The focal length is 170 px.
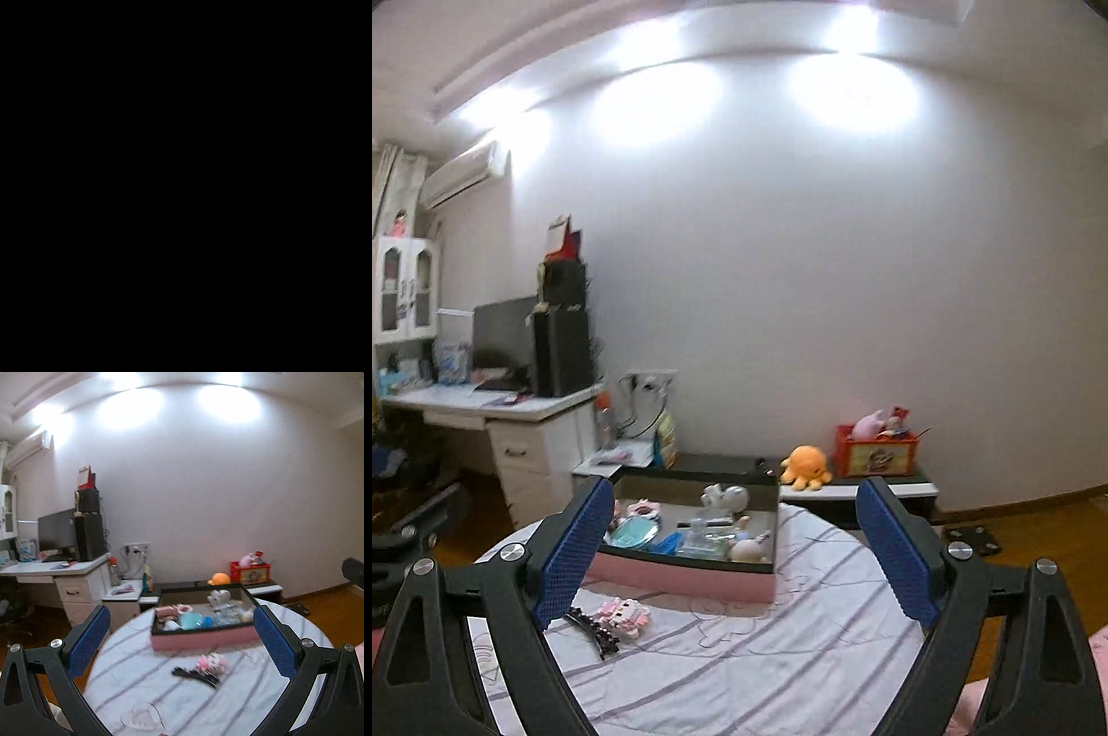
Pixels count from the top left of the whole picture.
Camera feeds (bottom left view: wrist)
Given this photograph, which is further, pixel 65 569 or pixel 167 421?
pixel 167 421

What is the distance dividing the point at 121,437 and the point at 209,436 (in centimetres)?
85.1

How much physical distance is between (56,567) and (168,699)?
1.281 meters

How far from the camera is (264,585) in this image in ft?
4.413

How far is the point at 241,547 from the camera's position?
1.551m

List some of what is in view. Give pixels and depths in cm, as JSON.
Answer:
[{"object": "pink toy", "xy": [211, 661], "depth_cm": 28.0}]

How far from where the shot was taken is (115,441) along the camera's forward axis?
1.322 meters

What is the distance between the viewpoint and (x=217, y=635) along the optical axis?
1.121 feet

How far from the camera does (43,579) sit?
99.2 centimetres

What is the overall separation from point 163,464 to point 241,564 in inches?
44.10

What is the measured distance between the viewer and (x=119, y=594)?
1265 millimetres

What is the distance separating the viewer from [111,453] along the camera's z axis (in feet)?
4.418

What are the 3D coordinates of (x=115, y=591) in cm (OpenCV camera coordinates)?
(-52.6, 29.6, 128.1)

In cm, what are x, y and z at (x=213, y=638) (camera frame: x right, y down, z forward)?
(7.1, 18.6, 34.3)

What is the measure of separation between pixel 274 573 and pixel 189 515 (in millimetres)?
1067

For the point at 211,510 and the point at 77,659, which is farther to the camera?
the point at 211,510

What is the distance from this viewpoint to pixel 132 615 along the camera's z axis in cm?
123.9

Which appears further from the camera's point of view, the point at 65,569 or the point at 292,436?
the point at 292,436
